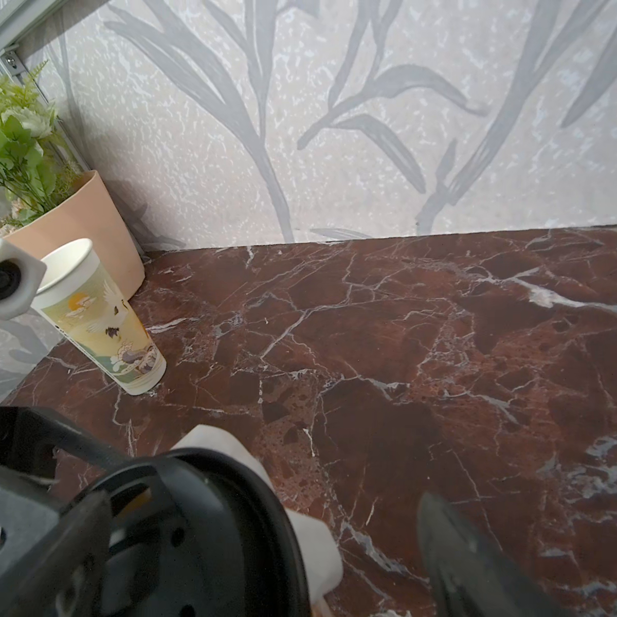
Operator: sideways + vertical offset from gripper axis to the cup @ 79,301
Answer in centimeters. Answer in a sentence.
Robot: The sideways and vertical offset from the gripper's axis to the cup @ 79,301 is 18.3 centimeters left and 5.7 centimeters down.
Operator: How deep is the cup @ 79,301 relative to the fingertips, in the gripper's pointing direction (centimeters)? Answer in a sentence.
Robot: Measured along the approach axis, the fingertips are short of the cup @ 79,301 by 24.8 centimeters.
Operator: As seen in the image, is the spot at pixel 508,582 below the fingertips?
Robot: Yes.
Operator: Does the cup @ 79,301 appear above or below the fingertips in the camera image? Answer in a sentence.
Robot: In the camera image, the cup @ 79,301 is above the fingertips.
